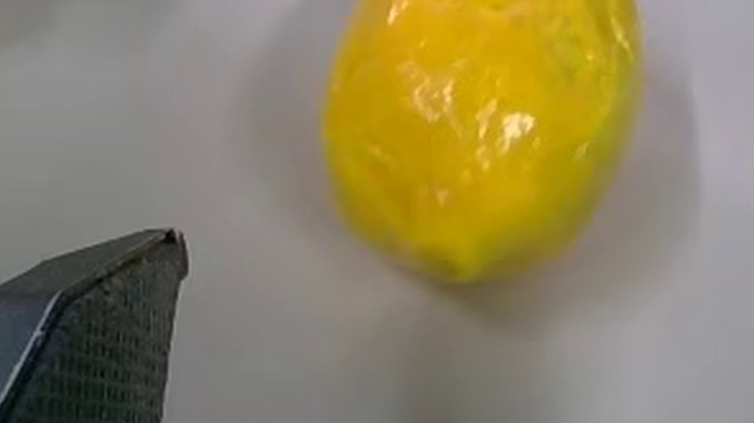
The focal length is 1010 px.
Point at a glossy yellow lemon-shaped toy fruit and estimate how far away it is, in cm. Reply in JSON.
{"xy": [480, 82], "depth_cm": 14.2}
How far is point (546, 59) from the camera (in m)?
0.146
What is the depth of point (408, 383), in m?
0.153
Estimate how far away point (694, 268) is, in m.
0.176
